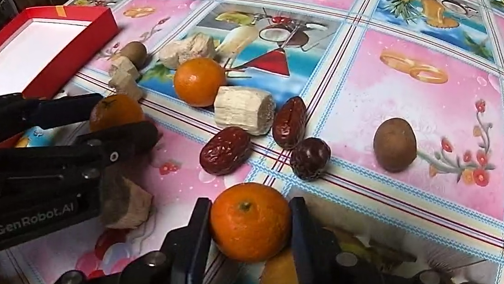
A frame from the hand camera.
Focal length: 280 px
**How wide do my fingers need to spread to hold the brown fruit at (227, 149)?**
19 mm.

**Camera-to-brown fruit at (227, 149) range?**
135 mm.

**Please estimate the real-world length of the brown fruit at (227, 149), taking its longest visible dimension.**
28 mm.

